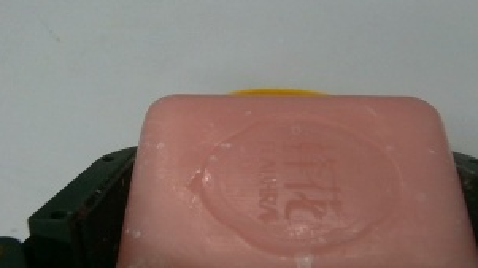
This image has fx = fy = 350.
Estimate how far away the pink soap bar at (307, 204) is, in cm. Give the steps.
Actual size ≈ 7.3 cm
Edge pixels: (128, 202), (465, 206)
Apparent size = √((465 - 128)² + (206 - 202)²) = 337 px
Distance from the camera = focal length · actual size / apparent size = 350 · 7.3 / 337 = 7.6 cm
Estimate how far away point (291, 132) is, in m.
0.080
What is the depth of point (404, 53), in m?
0.208
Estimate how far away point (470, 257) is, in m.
0.069
